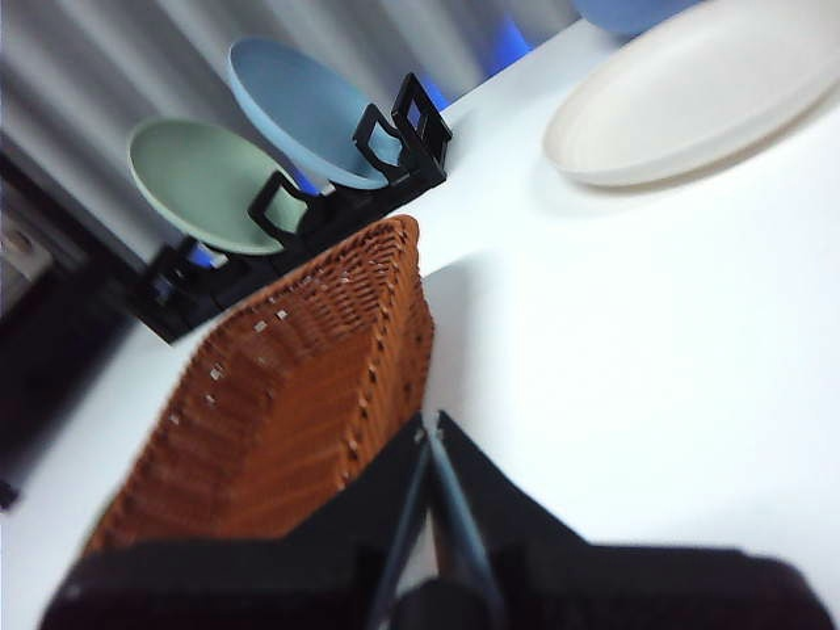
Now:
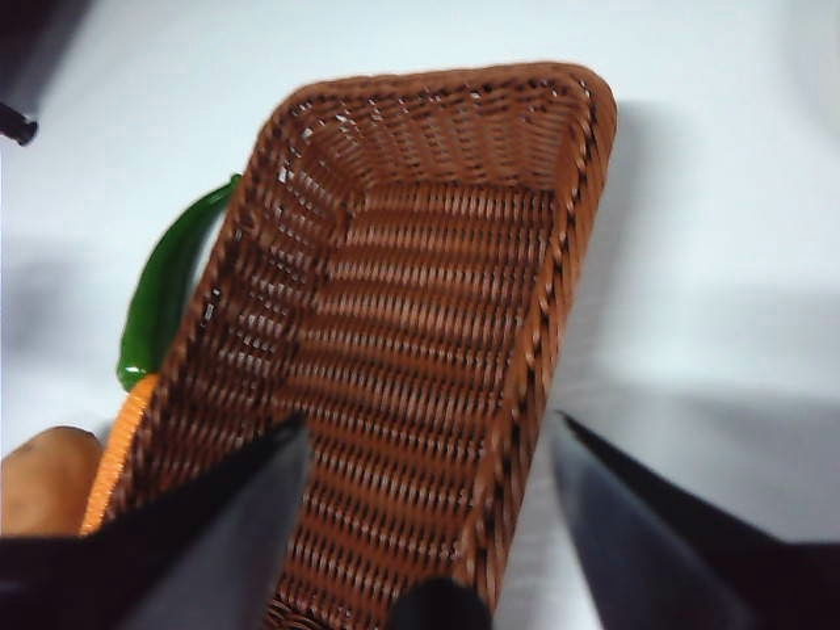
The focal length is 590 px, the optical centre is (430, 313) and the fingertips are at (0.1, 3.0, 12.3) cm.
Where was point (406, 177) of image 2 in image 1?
[311, 355]
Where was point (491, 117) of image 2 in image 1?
[352, 272]
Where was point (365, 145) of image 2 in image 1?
[277, 340]
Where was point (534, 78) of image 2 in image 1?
[369, 230]
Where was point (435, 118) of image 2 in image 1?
[318, 294]
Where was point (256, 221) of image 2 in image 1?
[192, 406]
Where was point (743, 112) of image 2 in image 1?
[518, 234]
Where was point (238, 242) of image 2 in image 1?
[177, 423]
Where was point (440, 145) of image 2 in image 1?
[326, 313]
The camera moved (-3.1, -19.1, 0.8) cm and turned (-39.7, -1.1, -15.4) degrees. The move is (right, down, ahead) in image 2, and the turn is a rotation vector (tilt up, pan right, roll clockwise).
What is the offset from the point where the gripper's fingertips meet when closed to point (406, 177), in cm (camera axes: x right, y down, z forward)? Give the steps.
In image 1: (311, 355)
Lens distortion: small
Corrected for the turn = (311, 355) rotated by (39.7, 1.1, 15.4) degrees = (352, -148)
Parallax in y = -148 - 177 = -325 px
Pixels from centre = -148 - 313 = -461 px
Depth = (focal length * move down - pixels from centre * move ahead) / parallax = (590 * (-19.1) - (-461) * 0.8) / (-325) = (-11269 - (-368.8)) / (-325) = -10900.2 / (-325) = 33.5 cm
Right of the camera = (x - centre x) * depth / focal length = (406 - 430) * 33.5 / 590 = -1.4 cm
Down from the camera = (y - centre y) * depth / focal length = (177 - 313) * 33.5 / 590 = -7.7 cm
From the fingertips = (right, down, depth) - fingertips = (-1.4, -7.7, 33.5) - (0.1, 3.0, 12.3) = (-1.5, -10.7, 21.2) cm
If I closed now, would that point be between the fingertips? no
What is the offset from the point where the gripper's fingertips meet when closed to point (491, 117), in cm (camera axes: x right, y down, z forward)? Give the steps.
In image 1: (352, 272)
Lens distortion: small
Corrected for the turn = (352, 272) rotated by (39.7, 1.1, 15.4) degrees = (426, -273)
Parallax in y = -273 - 117 = -390 px
Pixels from centre = -273 - 313 = -586 px
Depth = (focal length * move down - pixels from centre * move ahead) / parallax = (590 * (-19.1) - (-586) * 0.8) / (-390) = (-11269 - (-468.8)) / (-390) = -10800.2 / (-390) = 27.7 cm
Right of the camera = (x - centre x) * depth / focal length = (491 - 430) * 27.7 / 590 = 2.9 cm
Down from the camera = (y - centre y) * depth / focal length = (117 - 313) * 27.7 / 590 = -9.2 cm
From the fingertips = (right, down, depth) - fingertips = (2.9, -9.2, 27.7) - (0.1, 3.0, 12.3) = (2.8, -12.2, 15.4) cm
If I closed now, would that point be between the fingertips? no
